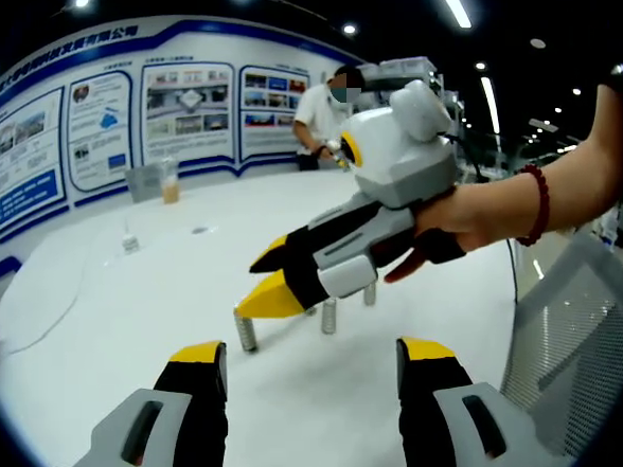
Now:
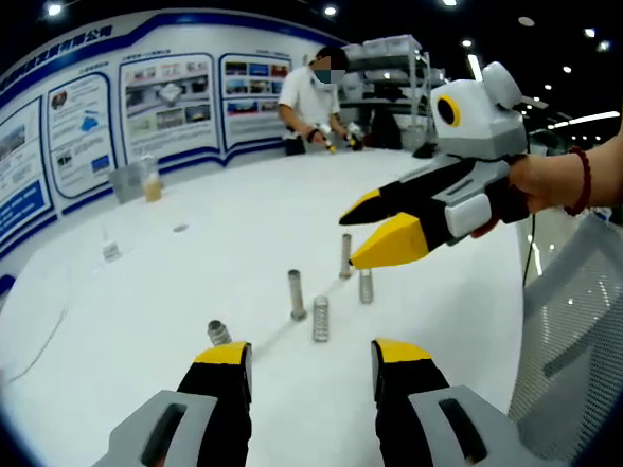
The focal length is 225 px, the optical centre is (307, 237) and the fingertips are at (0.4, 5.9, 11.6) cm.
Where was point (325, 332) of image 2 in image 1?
[332, 326]
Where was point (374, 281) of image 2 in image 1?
[377, 286]
